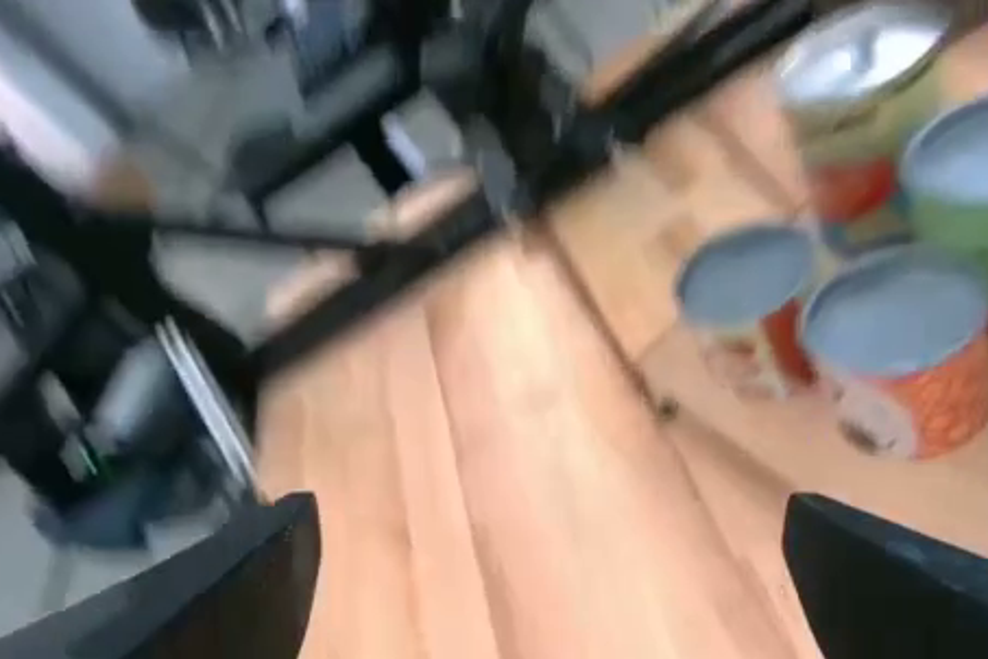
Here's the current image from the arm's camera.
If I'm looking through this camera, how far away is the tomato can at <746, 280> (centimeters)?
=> ~32.9 cm
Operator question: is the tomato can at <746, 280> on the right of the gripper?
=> yep
